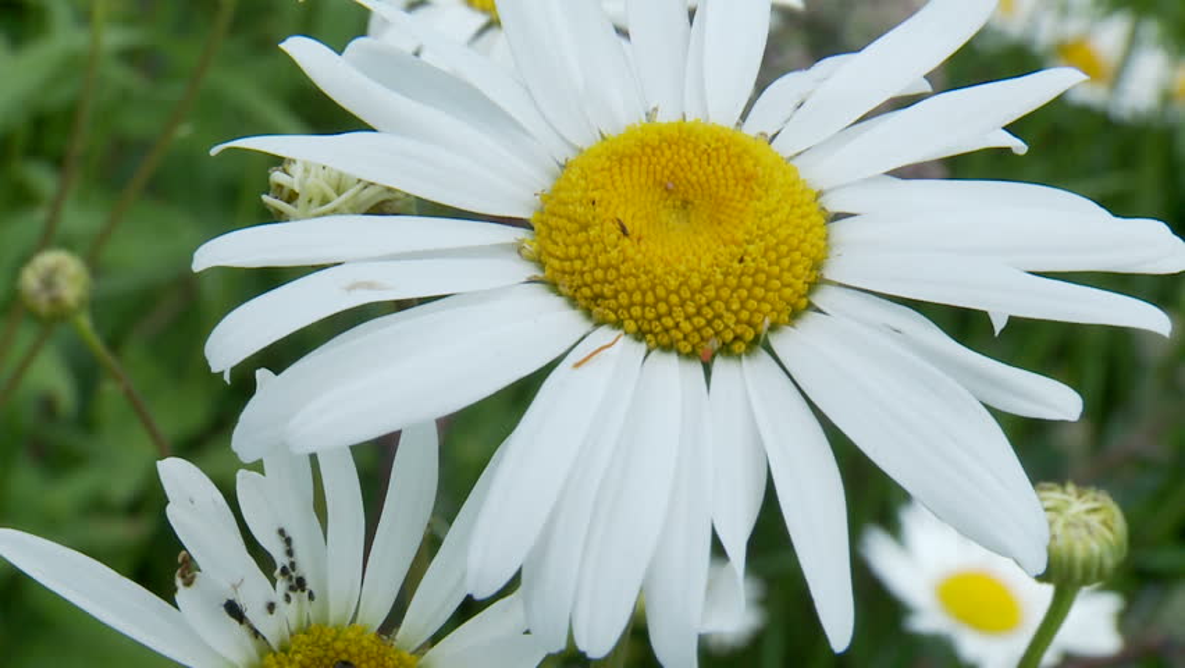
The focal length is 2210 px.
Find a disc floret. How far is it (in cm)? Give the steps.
Pixel: (683, 235)
Opposite edges: (533, 219), (825, 255)
Size in the image = √((825 - 533)² + (255 - 219)²) = 294 px
True size ≈ 1.8 cm
Distance = focal length · true size / size in the image = 2210 · 1.8 / 294 = 13.5 cm
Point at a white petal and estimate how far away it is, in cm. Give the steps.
Pixel: (410, 369)
Opposite edges: (232, 439), (575, 311)
Size in the image = √((575 - 232)² + (439 - 311)²) = 366 px
True size ≈ 2.0 cm
Distance = focal length · true size / size in the image = 2210 · 2.0 / 366 = 12.1 cm
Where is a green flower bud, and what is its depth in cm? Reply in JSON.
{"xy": [328, 194], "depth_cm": 14.2}
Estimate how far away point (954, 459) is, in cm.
12.3
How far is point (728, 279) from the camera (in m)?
0.135
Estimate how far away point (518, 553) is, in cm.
11.8
